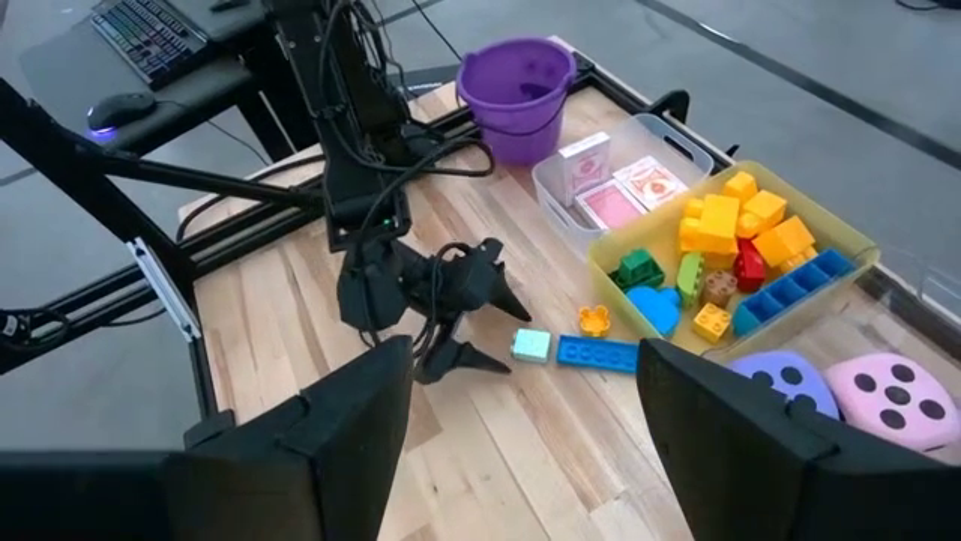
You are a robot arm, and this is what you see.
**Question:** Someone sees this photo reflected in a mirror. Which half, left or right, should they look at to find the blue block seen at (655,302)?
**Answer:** left

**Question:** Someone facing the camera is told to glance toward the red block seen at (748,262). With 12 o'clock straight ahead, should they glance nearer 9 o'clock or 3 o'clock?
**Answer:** 9 o'clock

